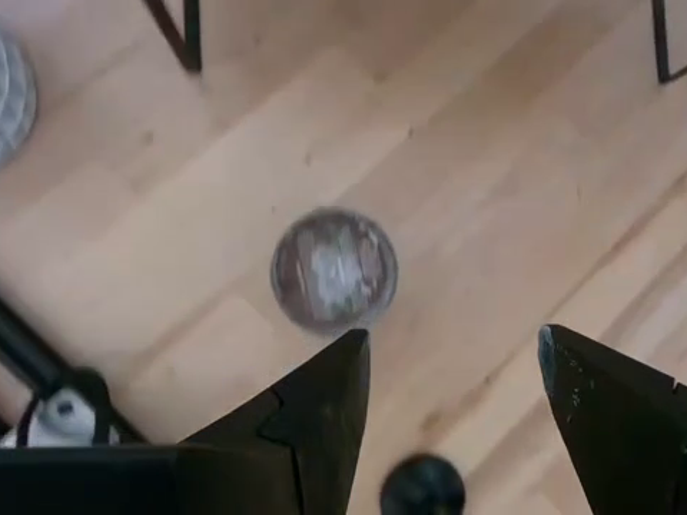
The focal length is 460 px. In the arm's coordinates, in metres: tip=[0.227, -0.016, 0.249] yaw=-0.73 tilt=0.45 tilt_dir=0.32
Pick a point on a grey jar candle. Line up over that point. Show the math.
Grey jar candle: pixel (335, 269)
Spot straight below the gripper: (358, 304)
Offset right in the image ≈ -0.014 m
Offset up in the image ≈ 0.021 m
Image right, in the arm's axes = (cos(yaw), sin(yaw)) = (cos(-0.73), sin(-0.73)) = (0.745, -0.667)
Image up, in the arm's axes = (-sin(yaw), cos(yaw)) = (0.667, 0.745)
Move = offset right × image right + offset up × image up = -0.014 × (0.745, -0.667) + 0.021 × (0.667, 0.745) = (0.004, 0.025) m
Target = tip + move = (0.227, -0.016) + (0.004, 0.025) = (0.231, 0.009) m
Distance to move = √(0.004² + 0.025²) = 0.025 m
Already lined up (within 0.02 m)? 0.025 ≥ 0.02, so no
